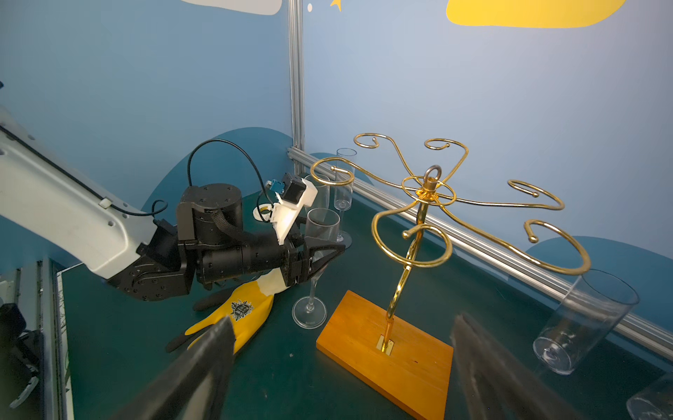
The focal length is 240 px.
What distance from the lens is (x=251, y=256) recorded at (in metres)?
0.33

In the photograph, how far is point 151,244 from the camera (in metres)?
0.28

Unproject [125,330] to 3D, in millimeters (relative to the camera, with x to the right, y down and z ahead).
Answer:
(-392, 232, 435)

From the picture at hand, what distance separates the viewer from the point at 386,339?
1.364ft

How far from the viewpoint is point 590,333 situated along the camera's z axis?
0.28 m

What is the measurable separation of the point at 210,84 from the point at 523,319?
0.94 meters

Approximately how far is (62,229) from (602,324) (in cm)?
59.6

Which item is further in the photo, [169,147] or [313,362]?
[169,147]

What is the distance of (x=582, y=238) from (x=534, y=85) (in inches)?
11.40

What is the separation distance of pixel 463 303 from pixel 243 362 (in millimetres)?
454

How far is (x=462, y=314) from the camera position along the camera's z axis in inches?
19.64

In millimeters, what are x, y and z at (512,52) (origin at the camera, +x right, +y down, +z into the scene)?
(327, -250, 440)

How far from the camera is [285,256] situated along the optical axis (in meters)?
0.35

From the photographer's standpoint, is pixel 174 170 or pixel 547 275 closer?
pixel 547 275

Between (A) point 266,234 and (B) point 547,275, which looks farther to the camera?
(B) point 547,275

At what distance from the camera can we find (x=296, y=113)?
0.89 m

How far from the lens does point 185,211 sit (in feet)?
0.93

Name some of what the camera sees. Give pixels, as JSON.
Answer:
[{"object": "wine glass rack", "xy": [430, 196]}]
